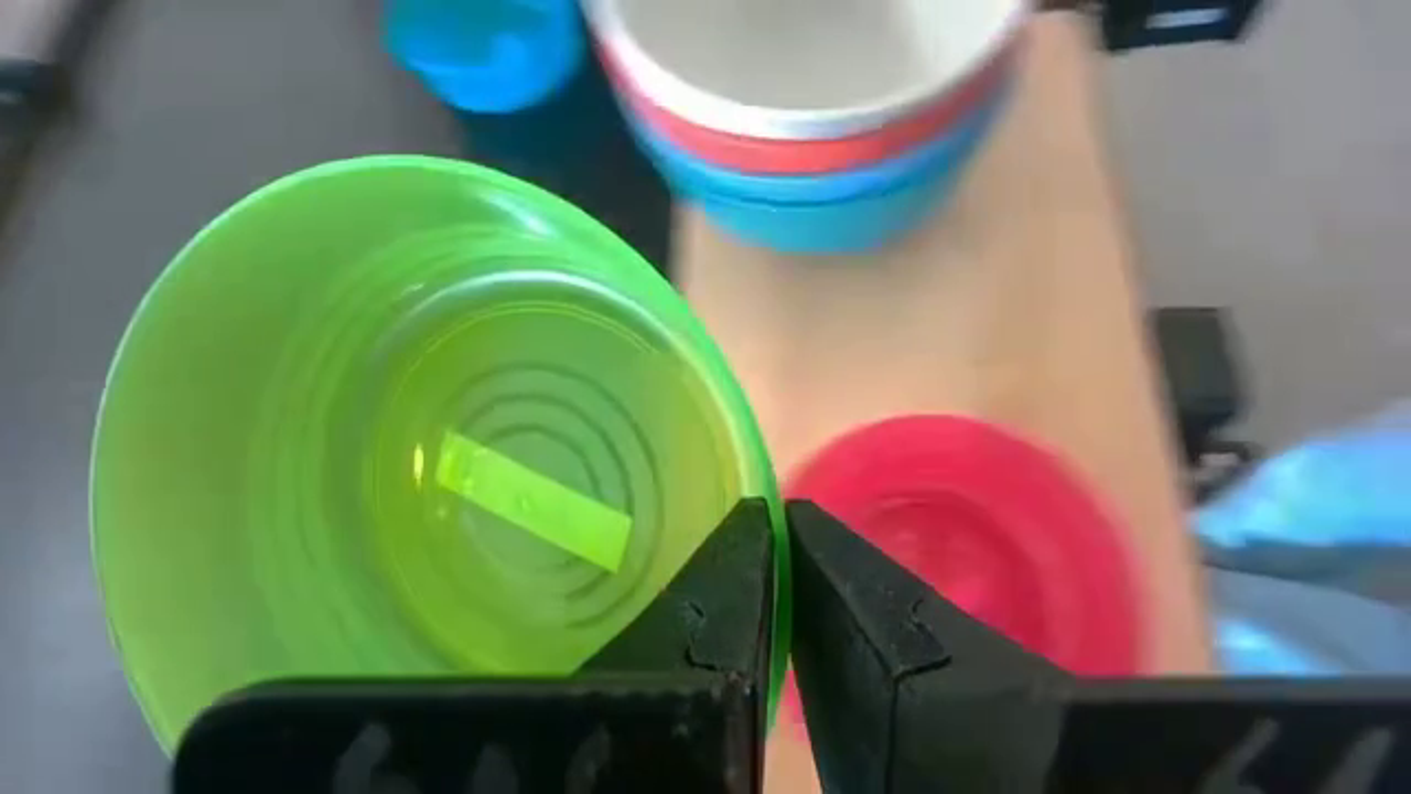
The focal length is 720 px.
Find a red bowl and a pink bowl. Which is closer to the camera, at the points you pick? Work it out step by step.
Red bowl: at (830, 151), depth ≈ 21.8 cm
Pink bowl: at (971, 541), depth ≈ 26.0 cm
Comparison: 21.8 < 26.0
Closer: red bowl
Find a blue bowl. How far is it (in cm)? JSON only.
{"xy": [860, 215], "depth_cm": 25.1}
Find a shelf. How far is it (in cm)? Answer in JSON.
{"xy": [929, 320], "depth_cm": 30.3}
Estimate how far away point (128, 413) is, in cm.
11.9
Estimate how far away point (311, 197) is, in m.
0.12
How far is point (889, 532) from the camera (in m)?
0.26
